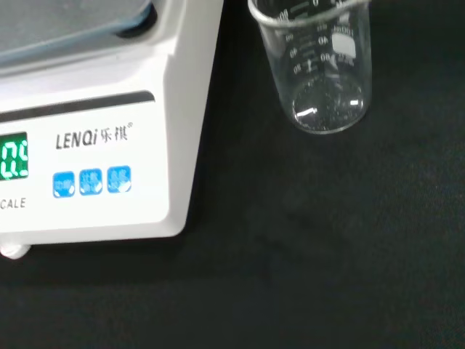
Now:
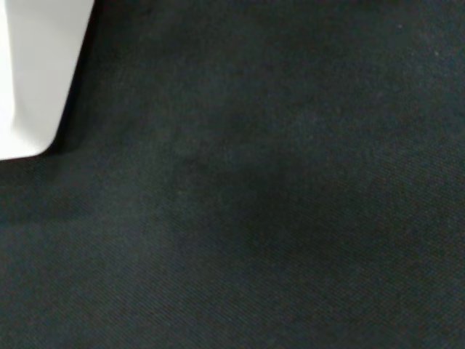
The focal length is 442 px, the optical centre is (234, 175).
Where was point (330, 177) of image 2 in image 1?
[372, 259]
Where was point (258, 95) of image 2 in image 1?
[321, 201]
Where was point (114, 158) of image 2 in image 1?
[224, 238]
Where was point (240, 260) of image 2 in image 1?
[316, 311]
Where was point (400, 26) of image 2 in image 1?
[414, 163]
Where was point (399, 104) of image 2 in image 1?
[414, 215]
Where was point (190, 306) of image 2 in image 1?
[285, 339]
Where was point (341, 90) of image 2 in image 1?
[377, 203]
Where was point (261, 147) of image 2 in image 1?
[325, 236]
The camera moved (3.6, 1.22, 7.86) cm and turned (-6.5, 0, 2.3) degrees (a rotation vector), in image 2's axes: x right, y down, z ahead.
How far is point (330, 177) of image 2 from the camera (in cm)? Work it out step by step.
Same point in image 1: (372, 259)
Lens distortion: small
Corrected for the turn = (372, 259) rotated by (6.5, 0, -2.3) degrees = (372, 202)
Parallax in x = 372 - 330 = 42 px
Pixels from centre = 372 - 234 = 138 px
Depth = (focal length × move right - pixels from centre × move ahead) / parallax = (442 × 3.6 - 138 × 7.86) / 42 = (1591.2 - 1084.68) / 42 = 506.52 / 42 = 12.1 cm
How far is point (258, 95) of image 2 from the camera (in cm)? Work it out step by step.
Same point in image 1: (321, 201)
Lens distortion: small
Corrected for the turn = (321, 201) rotated by (6.5, 0, -2.3) degrees = (321, 147)
Parallax in x = 321 - 258 = 63 px
Pixels from centre = 321 - 234 = 87 px
Depth = (focal length × move right - pixels from centre × move ahead) / parallax = (442 × 3.6 - 87 × 7.86) / 63 = (1591.2 - 683.82) / 63 = 907.38 / 63 = 14.4 cm
